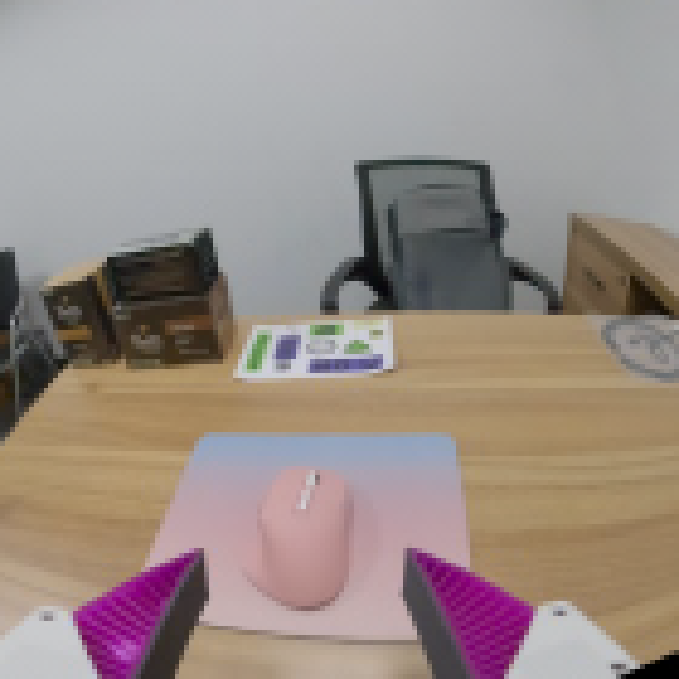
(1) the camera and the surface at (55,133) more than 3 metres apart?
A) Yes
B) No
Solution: B
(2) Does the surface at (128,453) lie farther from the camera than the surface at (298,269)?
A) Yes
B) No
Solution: B
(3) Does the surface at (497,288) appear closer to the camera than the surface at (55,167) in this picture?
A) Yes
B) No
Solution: A
